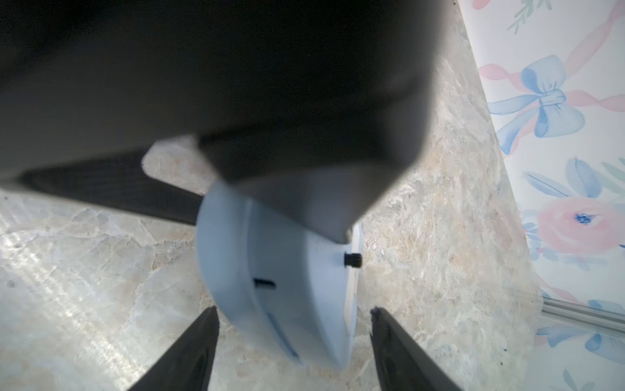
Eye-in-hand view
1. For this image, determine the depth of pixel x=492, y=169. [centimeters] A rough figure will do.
44cm.
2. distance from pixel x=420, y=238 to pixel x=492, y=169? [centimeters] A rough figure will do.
28cm.
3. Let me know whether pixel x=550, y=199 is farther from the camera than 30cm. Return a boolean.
True
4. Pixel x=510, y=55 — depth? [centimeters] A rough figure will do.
41cm.
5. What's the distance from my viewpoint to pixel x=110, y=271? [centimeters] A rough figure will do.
13cm.
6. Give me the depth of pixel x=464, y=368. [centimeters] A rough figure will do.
34cm.
